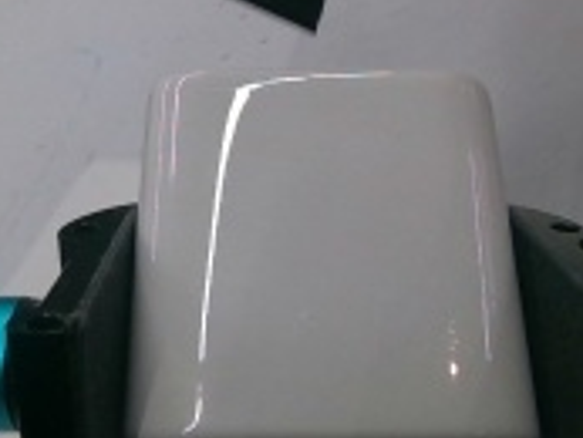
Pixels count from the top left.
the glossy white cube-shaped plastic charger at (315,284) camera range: 92 mm
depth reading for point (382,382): 87 mm
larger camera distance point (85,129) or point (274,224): point (85,129)
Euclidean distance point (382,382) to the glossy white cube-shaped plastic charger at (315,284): 15 mm
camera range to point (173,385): 87 mm
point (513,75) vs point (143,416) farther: point (513,75)
